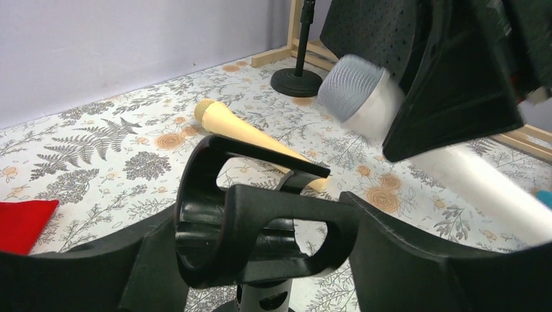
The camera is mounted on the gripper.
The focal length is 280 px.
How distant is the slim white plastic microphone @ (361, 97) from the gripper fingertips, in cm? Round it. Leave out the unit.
9
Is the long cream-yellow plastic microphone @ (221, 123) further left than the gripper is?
Yes.
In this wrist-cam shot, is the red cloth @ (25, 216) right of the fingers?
No.
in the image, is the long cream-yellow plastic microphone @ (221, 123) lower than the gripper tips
No.
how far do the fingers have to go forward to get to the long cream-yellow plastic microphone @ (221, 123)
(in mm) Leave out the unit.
221
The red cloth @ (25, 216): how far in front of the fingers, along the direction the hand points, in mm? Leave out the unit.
55
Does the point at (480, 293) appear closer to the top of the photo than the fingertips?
No.
